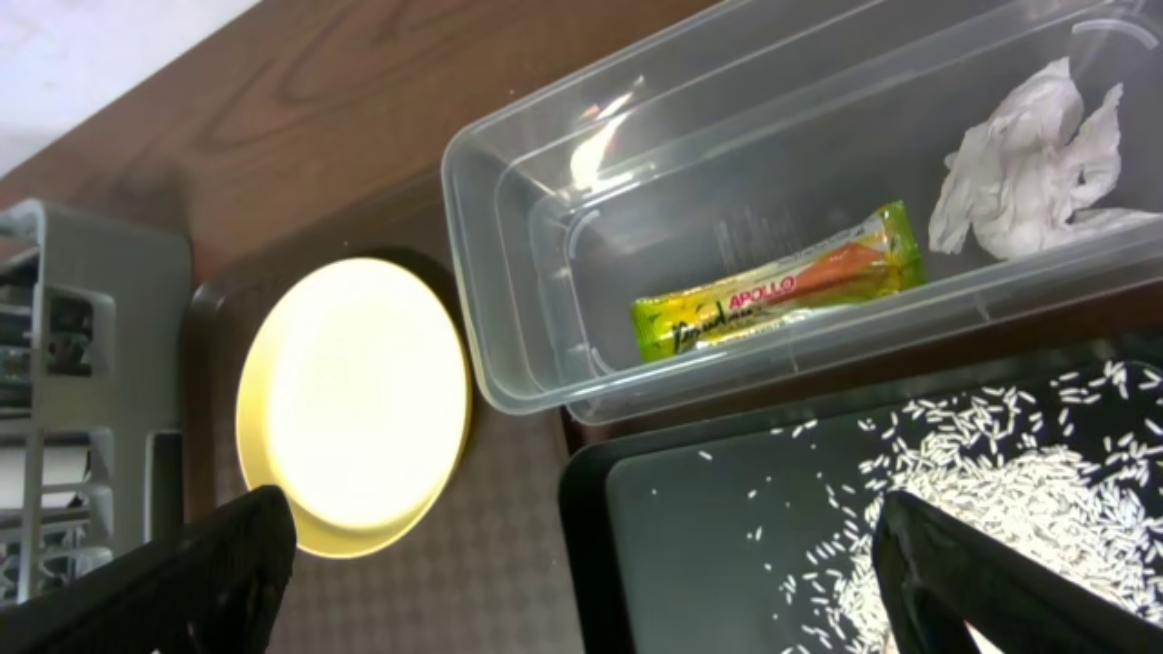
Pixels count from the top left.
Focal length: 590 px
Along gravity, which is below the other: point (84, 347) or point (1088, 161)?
Point (1088, 161) is lower.
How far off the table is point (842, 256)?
It's 21 millimetres up.
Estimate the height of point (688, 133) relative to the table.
Its height is 18 millimetres.
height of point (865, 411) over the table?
It's 0 millimetres up.
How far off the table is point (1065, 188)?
Its height is 20 millimetres.
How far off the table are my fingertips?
I'd estimate 215 millimetres.
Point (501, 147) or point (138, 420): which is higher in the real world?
Point (501, 147) is higher.
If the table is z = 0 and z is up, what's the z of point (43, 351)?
Its height is 97 millimetres.
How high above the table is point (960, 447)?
It's 0 millimetres up.
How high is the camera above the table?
The camera is at 307 millimetres.
